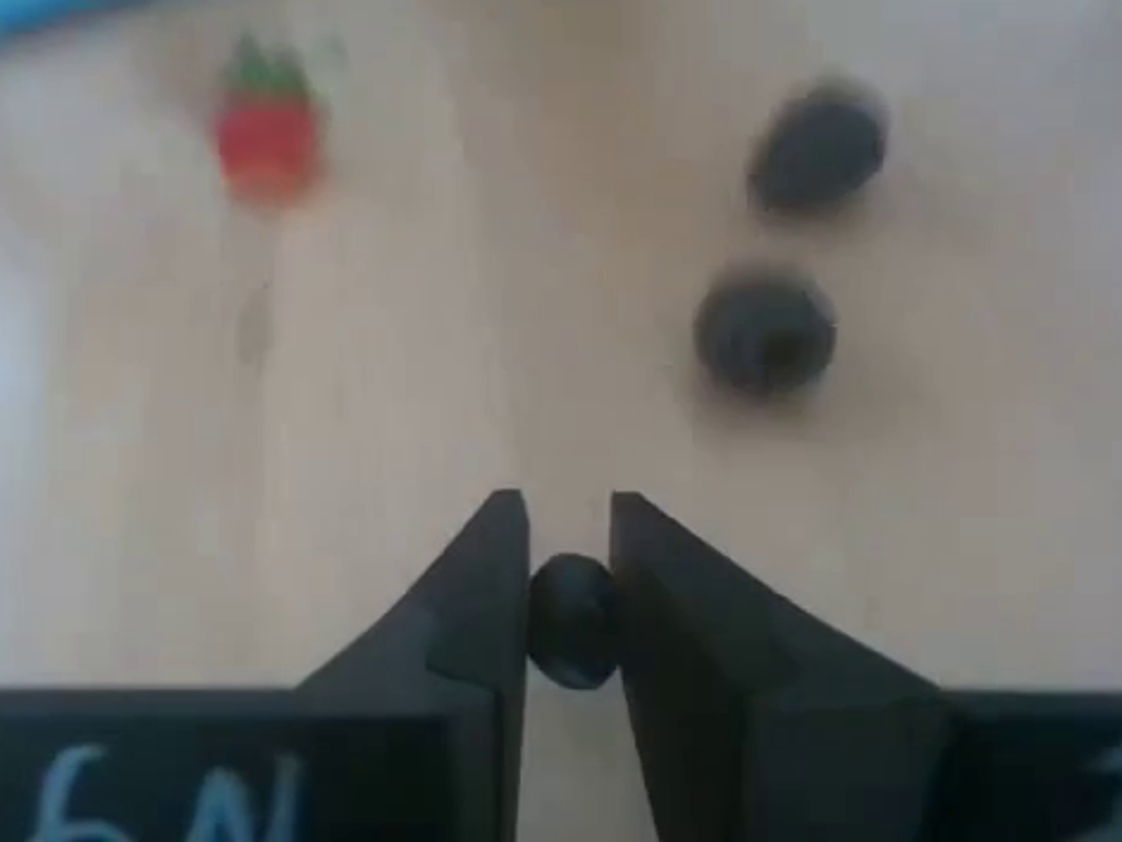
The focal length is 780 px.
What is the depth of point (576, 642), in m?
0.094
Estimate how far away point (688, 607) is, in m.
0.070
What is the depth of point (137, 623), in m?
0.135
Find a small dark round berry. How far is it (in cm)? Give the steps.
Location: (569, 616)
Edge pixels: (574, 554), (574, 688)
Apparent size = 688 - 554 = 134 px
Actual size: about 1.6 cm
Depth = focal length * actual size / apparent size = 780 * 1.6 / 134 = 9.3 cm
